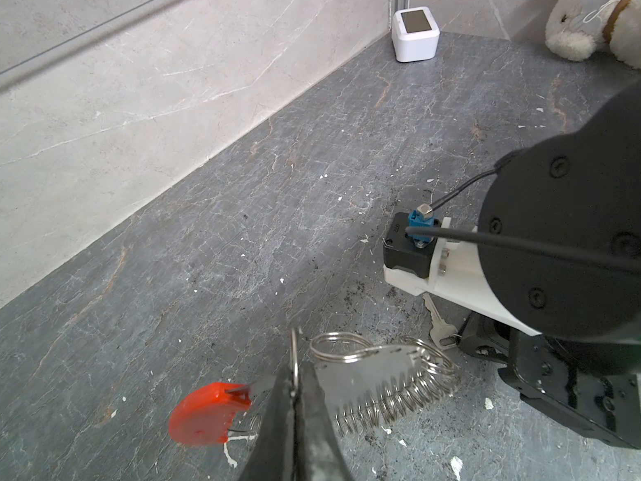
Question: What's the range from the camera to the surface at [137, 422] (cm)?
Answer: 27.4 centimetres.

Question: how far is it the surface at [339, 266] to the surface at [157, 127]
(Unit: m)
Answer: Approximately 0.376 metres.

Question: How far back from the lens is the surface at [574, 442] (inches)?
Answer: 9.0 inches.

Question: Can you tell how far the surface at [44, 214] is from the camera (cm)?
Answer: About 38.4 centimetres from the camera.

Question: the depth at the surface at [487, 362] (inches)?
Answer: It's about 10.4 inches away.

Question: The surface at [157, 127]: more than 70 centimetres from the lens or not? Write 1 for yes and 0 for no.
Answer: 0

